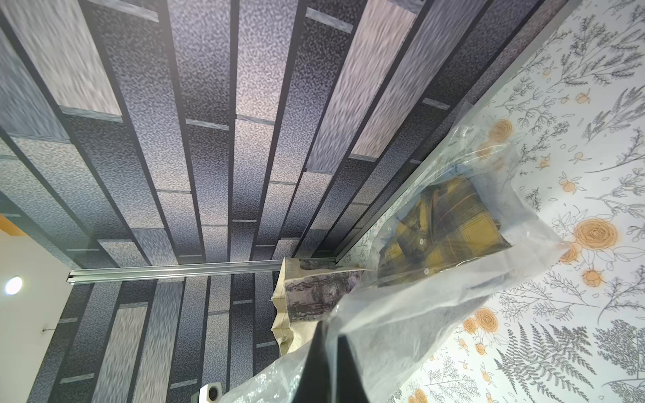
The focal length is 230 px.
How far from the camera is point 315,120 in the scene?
0.460 metres

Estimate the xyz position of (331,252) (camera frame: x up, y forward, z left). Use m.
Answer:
(-0.212, 1.039, -0.030)

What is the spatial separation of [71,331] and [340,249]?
89.8 cm

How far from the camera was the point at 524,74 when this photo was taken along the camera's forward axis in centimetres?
38.8

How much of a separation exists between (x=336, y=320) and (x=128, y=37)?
1.389ft

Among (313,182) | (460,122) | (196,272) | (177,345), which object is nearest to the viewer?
(460,122)

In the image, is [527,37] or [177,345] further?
[177,345]

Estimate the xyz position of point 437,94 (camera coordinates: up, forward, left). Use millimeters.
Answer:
(207, 463, -230)

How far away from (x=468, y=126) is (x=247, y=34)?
0.449 meters

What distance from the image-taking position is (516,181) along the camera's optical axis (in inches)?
15.43

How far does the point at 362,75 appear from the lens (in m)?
0.404

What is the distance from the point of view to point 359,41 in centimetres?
36.1

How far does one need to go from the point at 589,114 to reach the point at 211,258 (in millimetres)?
1010

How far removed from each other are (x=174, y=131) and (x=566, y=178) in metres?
0.652

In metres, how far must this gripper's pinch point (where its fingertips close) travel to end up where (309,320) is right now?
0.563

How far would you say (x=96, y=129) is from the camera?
389 millimetres

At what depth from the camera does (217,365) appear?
2.478 ft

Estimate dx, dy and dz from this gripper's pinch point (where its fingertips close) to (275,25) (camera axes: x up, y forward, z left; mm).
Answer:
(289, 229, 72)

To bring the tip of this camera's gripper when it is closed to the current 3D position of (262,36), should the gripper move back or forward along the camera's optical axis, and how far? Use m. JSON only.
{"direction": "forward", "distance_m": 0.235}

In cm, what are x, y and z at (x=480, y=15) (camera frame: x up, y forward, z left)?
(28.0, 36.1, -24.9)

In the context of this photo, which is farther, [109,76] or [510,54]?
[510,54]

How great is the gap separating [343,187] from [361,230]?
0.854 feet

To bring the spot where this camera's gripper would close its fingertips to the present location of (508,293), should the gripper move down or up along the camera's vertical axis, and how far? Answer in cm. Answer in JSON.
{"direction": "down", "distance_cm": 9.7}

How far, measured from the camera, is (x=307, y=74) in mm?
385

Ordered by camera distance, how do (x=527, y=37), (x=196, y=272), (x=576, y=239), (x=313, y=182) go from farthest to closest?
(x=196, y=272)
(x=313, y=182)
(x=527, y=37)
(x=576, y=239)

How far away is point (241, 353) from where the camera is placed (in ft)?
2.615
